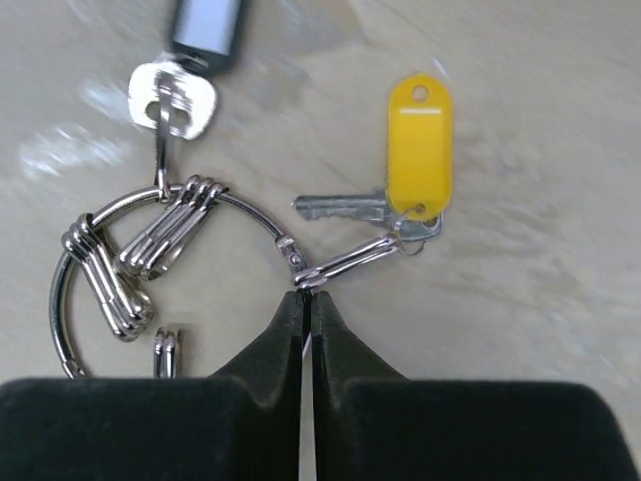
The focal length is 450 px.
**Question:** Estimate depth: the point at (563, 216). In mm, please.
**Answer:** 171 millimeters.

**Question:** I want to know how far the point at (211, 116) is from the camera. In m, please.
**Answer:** 0.143 meters.

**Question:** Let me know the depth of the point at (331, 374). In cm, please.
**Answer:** 8.0 centimeters.

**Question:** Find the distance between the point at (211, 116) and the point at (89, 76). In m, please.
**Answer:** 0.038 meters.

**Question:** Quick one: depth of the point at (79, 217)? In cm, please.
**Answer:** 13.6 centimeters.

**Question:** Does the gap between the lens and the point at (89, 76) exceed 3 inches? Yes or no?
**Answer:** Yes.

